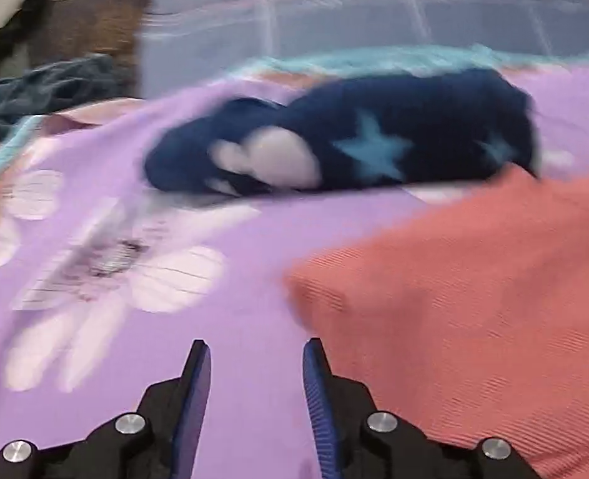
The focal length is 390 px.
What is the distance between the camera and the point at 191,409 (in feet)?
0.282

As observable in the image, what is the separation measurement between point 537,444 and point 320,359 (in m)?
0.103

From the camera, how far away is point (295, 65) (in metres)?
0.660

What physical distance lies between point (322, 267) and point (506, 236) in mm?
109

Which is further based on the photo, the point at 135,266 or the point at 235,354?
the point at 135,266

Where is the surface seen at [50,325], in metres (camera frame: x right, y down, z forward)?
(-0.194, 0.068, 0.259)

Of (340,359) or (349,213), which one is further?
(349,213)

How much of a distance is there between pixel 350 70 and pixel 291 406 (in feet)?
1.989

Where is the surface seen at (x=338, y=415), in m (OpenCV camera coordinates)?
(0.011, 0.041, 0.084)

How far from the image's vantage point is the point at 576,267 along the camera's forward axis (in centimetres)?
17.0

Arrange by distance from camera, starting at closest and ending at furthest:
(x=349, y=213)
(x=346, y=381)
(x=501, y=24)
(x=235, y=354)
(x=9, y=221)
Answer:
(x=346, y=381) < (x=235, y=354) < (x=349, y=213) < (x=9, y=221) < (x=501, y=24)

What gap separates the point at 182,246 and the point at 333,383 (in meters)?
0.205

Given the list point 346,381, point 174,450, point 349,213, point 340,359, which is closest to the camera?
point 174,450

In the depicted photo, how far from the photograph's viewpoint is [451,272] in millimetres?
189

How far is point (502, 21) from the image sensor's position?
654mm

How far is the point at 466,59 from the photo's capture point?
0.631m

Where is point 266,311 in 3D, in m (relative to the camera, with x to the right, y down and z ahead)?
(-0.015, 0.039, 0.207)

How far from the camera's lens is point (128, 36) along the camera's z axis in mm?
826

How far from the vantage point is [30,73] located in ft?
2.510

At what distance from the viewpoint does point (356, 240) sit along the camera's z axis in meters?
0.218

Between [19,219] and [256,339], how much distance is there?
0.381 meters

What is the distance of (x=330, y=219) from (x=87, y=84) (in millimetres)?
786

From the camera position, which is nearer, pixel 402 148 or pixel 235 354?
pixel 235 354
